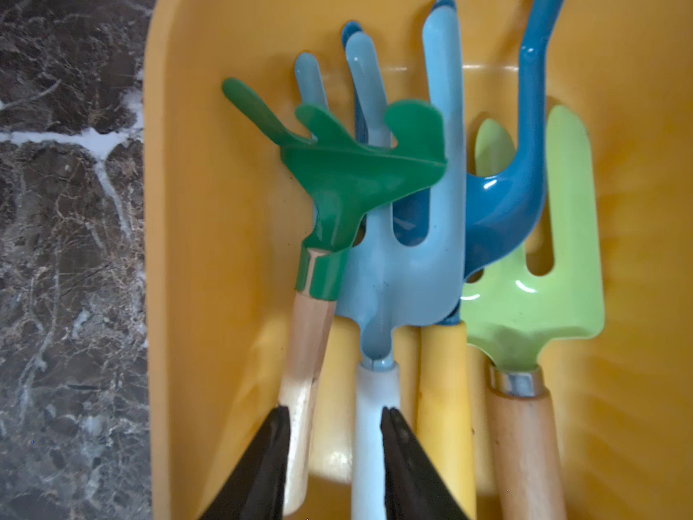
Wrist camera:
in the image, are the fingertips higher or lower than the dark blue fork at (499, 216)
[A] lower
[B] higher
[A]
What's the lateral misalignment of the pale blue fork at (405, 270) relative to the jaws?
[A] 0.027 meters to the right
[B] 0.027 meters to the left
[A]
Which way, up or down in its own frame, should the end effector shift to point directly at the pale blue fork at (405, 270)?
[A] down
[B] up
[B]
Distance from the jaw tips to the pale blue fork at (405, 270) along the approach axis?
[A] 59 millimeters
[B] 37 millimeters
[B]
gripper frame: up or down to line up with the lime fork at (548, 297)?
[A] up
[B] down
[A]
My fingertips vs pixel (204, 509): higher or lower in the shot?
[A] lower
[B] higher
[B]
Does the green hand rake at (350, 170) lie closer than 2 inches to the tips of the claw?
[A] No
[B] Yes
[A]
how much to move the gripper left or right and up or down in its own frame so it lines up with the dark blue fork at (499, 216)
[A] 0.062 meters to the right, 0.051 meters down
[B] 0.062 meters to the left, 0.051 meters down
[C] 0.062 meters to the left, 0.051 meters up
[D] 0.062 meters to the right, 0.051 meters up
[D]
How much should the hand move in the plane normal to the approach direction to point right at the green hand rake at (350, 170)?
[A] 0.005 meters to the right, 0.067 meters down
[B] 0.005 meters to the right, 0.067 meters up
[B]
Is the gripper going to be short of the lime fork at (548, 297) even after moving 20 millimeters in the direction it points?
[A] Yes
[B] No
[A]
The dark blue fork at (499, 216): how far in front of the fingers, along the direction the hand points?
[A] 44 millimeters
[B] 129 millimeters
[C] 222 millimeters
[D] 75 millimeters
[A]
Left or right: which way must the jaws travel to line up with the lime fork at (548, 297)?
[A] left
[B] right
[B]
